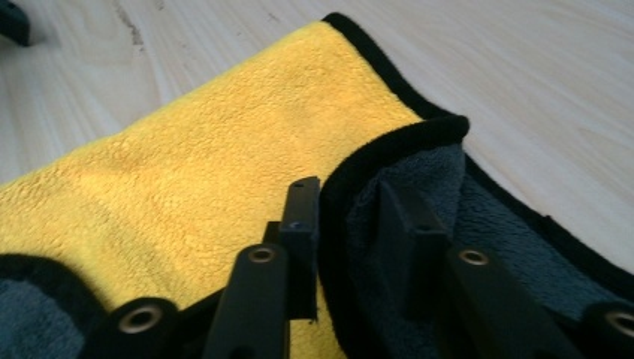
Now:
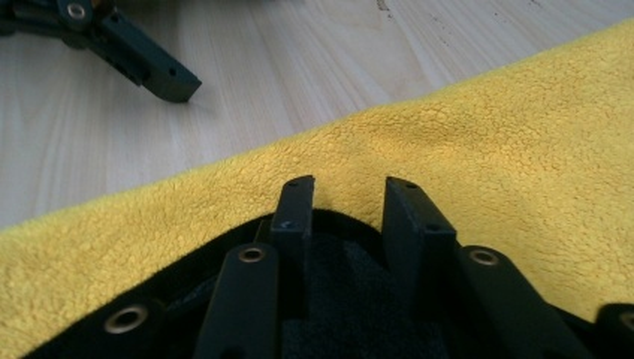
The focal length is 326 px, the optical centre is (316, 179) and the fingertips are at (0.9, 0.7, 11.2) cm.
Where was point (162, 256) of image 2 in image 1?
out of view
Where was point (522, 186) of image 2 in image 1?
[201, 193]
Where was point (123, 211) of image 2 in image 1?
out of view
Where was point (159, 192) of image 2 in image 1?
out of view
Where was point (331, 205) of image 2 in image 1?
[20, 249]
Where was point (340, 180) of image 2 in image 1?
[33, 222]
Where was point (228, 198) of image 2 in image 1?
out of view
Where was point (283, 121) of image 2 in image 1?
[13, 174]
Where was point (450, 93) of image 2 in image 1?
[139, 122]
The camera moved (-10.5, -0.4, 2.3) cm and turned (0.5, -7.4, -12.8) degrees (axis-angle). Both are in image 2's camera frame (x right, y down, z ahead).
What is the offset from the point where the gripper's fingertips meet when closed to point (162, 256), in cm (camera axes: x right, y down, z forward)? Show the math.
Match in image 1: out of view, so can't triangulate
Depth ≈ 8.5 cm
Right of the camera = (x − centre x) × depth / focal length = (162 − 316) × 8.5 / 326 = -4.0 cm
Down from the camera = (y − centre y) × depth / focal length = (256 − 179) × 8.5 / 326 = 2.0 cm
Offset = (right, down, depth) − fingertips = (-4.0, 2.0, 8.5) − (0.9, 0.7, 11.2) = (-4.9, 1.3, -2.7) cm
Would the fingertips close on that exact spot? maybe
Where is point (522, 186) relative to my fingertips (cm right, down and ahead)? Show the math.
Match in image 1: (201, 193)
Lens distortion: small
Corrected for the turn = (201, 193) rotated by (-0.5, 7.4, 12.8) degrees = (246, 175)
Disparity in x = 246 − 522 = -276 px
Pixels from centre = 246 − 316 = -70 px
Depth = (focal length × move right − pixels from centre × move ahead) / disparity = (326 × (-10.5) − (-70) × 2.3) / (-276) = (-3423 − (-161)) / (-276) = -3262 / (-276) = 11.8 cm
Right of the camera = (x − centre x) × depth / focal length = (522 − 316) × 11.8 / 326 = 7.5 cm
Down from the camera = (y − centre y) × depth / focal length = (186 − 179) × 11.8 / 326 = 0.3 cm
Offset = (right, down, depth) − fingertips = (7.5, 0.3, 11.8) − (0.9, 0.7, 11.2) = (6.6, -0.4, 0.6) cm
Would the fingertips close on that exact spot? no
